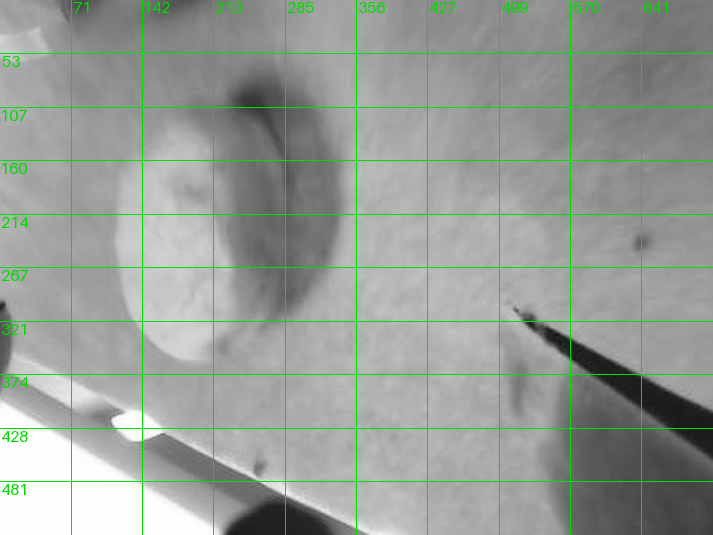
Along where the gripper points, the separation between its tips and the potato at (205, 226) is 10.3 centimeters.
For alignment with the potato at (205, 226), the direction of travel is left.
